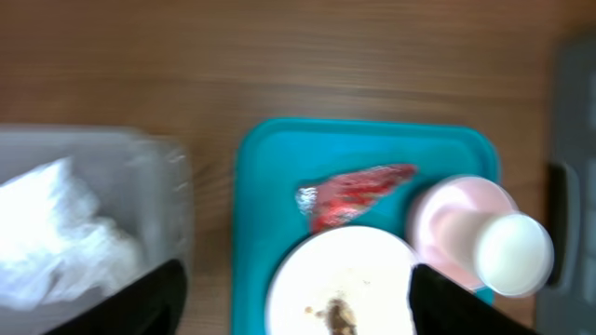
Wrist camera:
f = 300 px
1. Okay, and how long is the red wrapper @ (336, 200)?
13.1cm
2. Check whether the width of the red wrapper @ (336, 200) is under 7cm. Write 1 for yes and 0 for no.
1
3. Which is the more faraway one, the red wrapper @ (336, 200) or the small white cup @ (497, 245)?
The red wrapper
